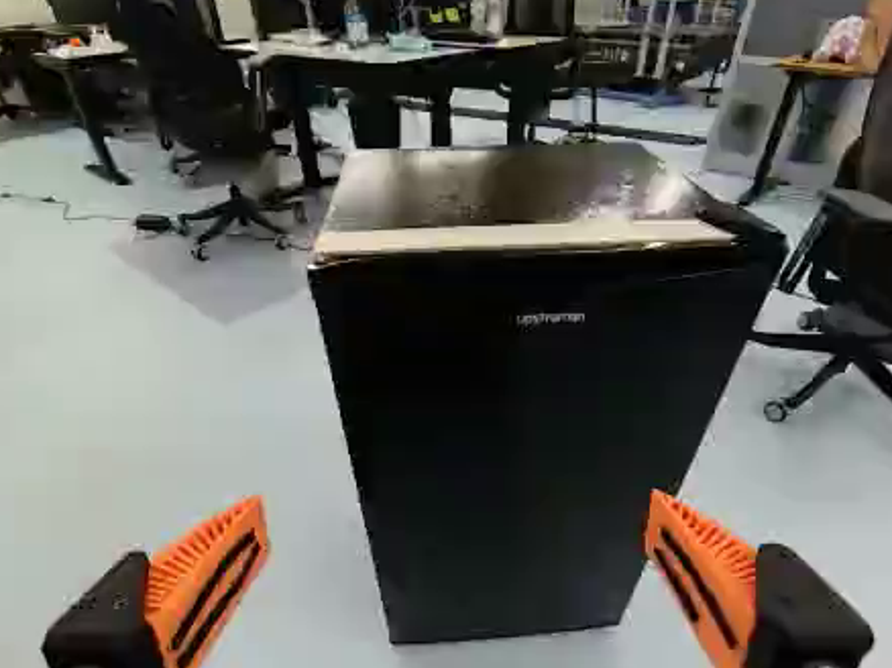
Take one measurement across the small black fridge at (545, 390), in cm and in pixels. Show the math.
True size: about 45.1 cm
Edge pixels: (337, 398), (723, 385)
Size in pixels = sqrt((723 - 337)^2 + (398 - 385)^2) = 386 px
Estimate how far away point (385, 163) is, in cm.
70.4
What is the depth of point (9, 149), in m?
4.291
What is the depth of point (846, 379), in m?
1.572
